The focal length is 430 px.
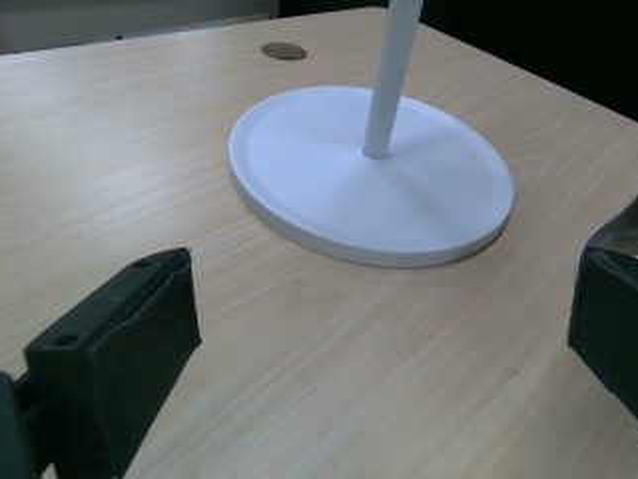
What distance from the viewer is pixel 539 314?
0.24 metres

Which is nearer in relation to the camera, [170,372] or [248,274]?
[170,372]

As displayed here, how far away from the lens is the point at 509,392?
0.666 ft

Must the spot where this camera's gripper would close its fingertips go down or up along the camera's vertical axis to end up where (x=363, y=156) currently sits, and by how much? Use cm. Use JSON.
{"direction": "up", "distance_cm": 6.8}

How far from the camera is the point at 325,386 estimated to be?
19.6 centimetres

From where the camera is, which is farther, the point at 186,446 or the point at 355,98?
the point at 355,98

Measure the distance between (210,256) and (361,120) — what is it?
17.8cm

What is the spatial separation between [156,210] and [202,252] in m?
0.05

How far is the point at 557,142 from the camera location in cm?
39.3

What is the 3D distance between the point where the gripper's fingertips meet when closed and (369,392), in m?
0.10

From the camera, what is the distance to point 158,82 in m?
0.38

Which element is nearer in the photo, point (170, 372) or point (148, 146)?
point (170, 372)

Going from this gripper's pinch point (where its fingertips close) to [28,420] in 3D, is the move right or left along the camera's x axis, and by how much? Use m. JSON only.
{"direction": "left", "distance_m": 0.053}

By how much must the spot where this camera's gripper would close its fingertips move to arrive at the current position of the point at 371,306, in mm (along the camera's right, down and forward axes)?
(13, 28, 119)

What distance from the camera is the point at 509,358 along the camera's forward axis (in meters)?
0.22

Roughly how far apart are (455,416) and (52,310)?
194mm

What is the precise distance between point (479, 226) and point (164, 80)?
29.3 cm

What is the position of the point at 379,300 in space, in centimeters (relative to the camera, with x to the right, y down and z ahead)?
(3.4, 3.3, 23.5)

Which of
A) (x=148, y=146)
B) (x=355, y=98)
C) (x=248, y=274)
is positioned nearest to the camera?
(x=248, y=274)

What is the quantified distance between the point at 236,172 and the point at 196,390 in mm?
143

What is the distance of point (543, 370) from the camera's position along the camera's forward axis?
0.21m

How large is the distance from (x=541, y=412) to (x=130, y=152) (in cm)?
29.4

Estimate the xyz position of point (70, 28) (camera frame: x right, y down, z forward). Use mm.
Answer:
(-745, -634, 1334)

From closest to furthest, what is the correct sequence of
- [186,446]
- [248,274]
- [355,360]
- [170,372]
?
[170,372] → [186,446] → [355,360] → [248,274]

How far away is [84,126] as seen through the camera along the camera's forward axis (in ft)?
1.05

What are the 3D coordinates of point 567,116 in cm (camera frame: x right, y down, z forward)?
(25.9, -12.8, 43.6)

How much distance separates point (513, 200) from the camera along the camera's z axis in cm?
29.9
